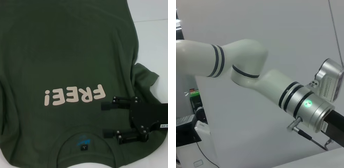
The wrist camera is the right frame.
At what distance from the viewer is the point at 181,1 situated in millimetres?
789

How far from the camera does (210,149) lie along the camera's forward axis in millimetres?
1637

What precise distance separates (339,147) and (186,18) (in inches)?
20.75

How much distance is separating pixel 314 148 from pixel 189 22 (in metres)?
0.47

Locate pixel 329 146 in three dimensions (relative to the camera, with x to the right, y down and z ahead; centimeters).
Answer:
(19.2, 17.4, 85.2)

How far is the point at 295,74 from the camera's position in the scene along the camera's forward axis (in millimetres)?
830

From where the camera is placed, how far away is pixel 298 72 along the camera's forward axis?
0.83m

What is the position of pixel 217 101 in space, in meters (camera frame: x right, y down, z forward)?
(-0.110, 0.046, 0.809)

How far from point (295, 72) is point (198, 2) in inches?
11.94

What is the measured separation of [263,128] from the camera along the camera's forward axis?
2.714 feet

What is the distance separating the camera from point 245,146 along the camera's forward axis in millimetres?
824

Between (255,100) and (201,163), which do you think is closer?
(255,100)

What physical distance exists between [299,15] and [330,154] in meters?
0.37

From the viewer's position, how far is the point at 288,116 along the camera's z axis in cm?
83.4

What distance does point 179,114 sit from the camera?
179.01 inches

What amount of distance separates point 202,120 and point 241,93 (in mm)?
976

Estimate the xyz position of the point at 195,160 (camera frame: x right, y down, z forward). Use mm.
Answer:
(-346, 410, 1655)

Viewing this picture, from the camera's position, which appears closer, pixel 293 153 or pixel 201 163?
pixel 293 153

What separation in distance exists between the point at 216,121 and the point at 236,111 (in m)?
0.06

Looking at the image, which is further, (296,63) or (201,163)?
(201,163)

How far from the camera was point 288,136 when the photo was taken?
0.84m
